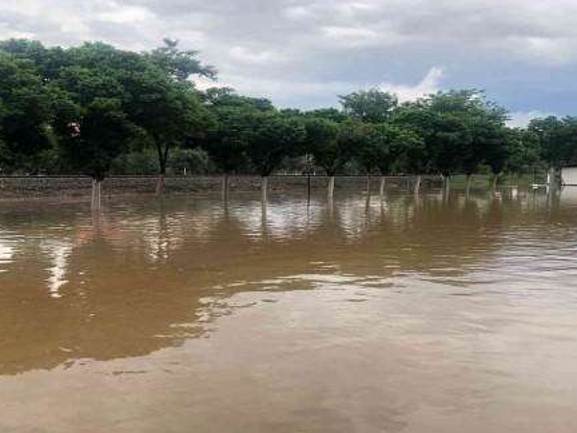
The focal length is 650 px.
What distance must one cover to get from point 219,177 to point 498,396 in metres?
47.2

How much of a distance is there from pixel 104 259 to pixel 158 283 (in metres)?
3.35

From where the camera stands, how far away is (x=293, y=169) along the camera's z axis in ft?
211

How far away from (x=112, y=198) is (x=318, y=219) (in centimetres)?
1988

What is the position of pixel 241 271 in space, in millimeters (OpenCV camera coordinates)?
(-904, 1067, 12611)

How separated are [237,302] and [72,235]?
10.9 metres

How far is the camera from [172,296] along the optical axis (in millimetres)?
10358

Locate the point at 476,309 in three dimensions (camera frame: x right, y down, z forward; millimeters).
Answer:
(2638, 1306, 8977)

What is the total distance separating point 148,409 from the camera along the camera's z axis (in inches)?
220

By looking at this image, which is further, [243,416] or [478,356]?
[478,356]

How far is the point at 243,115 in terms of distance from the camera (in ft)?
124

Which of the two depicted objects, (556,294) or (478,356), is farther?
(556,294)

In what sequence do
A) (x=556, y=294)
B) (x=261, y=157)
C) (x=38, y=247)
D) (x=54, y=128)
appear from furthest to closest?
(x=261, y=157) → (x=54, y=128) → (x=38, y=247) → (x=556, y=294)

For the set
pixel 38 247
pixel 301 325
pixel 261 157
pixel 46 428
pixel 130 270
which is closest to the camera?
pixel 46 428

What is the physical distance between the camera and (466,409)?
5.44 metres

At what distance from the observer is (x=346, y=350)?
7.17m

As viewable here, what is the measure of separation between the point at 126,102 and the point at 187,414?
25296 mm

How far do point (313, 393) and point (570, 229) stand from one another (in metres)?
17.6

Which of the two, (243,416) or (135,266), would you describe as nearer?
(243,416)

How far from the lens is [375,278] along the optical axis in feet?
38.4

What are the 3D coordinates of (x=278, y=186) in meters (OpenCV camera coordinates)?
(-0.82, -2.55, 55.42)

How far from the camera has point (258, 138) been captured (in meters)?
37.5

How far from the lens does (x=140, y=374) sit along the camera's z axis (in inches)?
256
